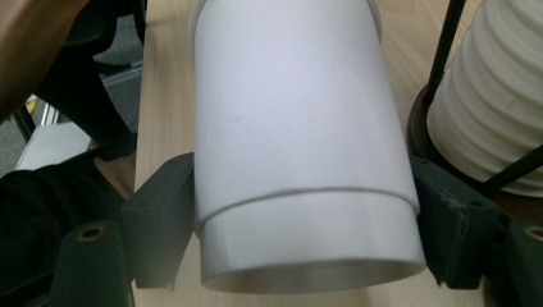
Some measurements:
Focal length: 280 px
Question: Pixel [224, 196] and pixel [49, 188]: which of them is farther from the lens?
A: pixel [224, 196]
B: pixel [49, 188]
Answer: B

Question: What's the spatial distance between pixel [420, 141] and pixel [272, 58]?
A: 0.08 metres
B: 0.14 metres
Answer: B

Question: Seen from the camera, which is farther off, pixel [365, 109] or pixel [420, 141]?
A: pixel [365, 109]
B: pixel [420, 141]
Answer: B

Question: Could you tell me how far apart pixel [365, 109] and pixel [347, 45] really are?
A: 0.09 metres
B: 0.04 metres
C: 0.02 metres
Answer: C

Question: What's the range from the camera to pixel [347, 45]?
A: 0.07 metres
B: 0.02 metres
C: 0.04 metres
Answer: A

